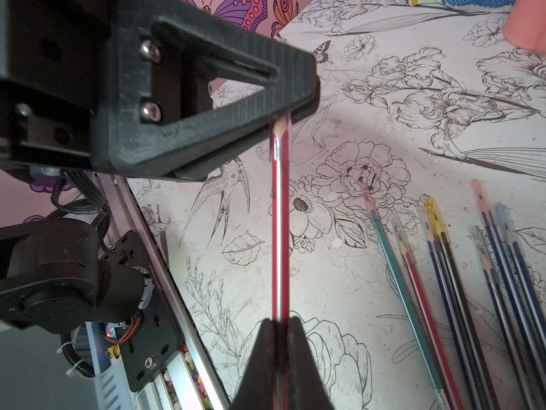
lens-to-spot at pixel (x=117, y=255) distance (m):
0.34
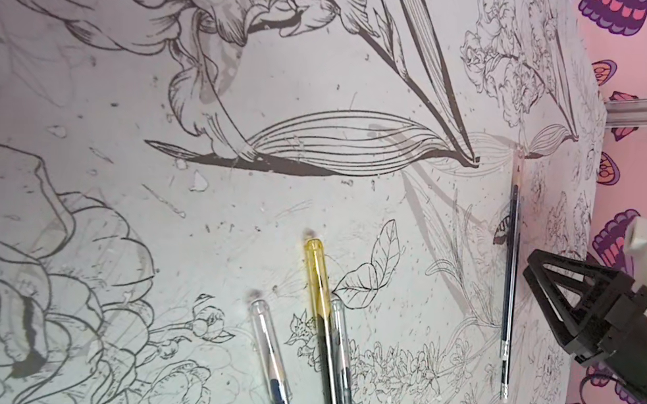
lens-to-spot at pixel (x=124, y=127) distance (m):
0.17
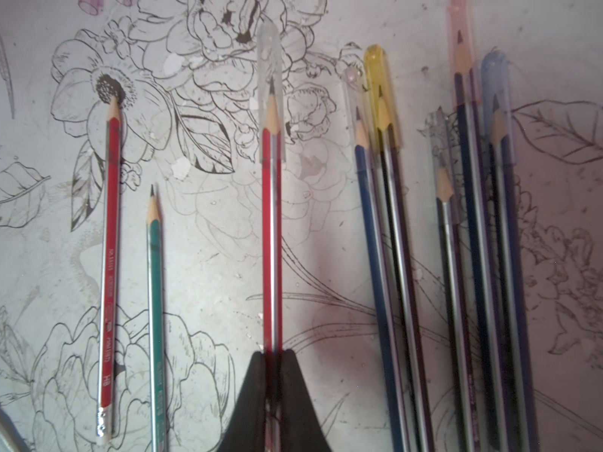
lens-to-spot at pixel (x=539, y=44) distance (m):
0.13
